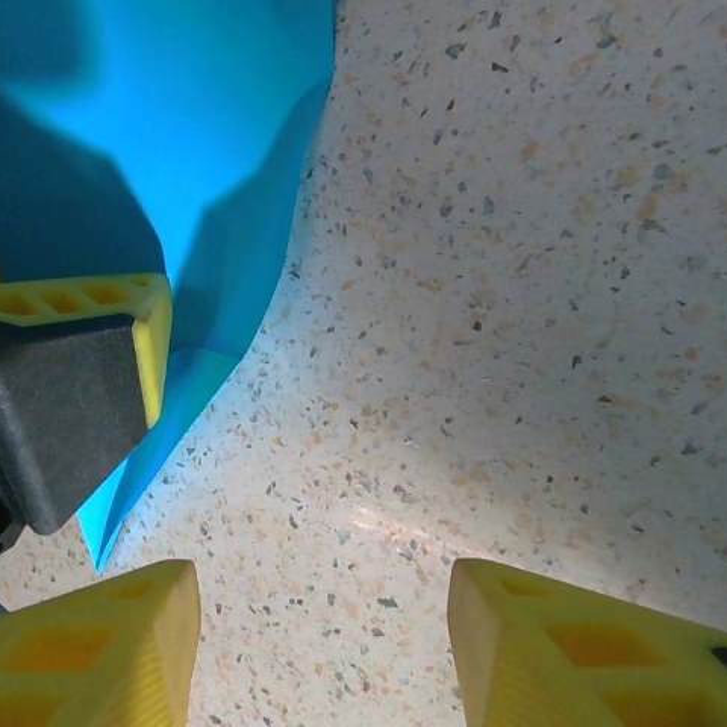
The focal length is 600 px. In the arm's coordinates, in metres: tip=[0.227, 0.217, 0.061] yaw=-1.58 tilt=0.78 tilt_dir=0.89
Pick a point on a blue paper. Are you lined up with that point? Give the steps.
Blue paper: at (135, 132)
Going straight down, the gripper lands at: (465, 519)
Gap right in the picture ≈ -0.060 m
Gap up in the picture ≈ 0.089 m
Picture right, in the arm's axes = (cos(yaw), sin(yaw)) = (cos(-1.58), sin(-1.58)) = (-0.009, -1.000)
Picture up, in the arm's axes = (-sin(yaw), cos(yaw)) = (1.000, -0.009)
Move = gap right * picture right + gap up * picture up = -0.060 * (-0.009, -1.000) + 0.089 * (1.000, -0.009) = (0.090, 0.059) m
Goal = tip + move = (0.227, 0.217) + (0.090, 0.059) = (0.317, 0.276) m
Length of the move = sqrt(0.090^2 + 0.059^2) = 0.108 m
Lined up (within 0.02 m)? 0.108 >= 0.02, so no
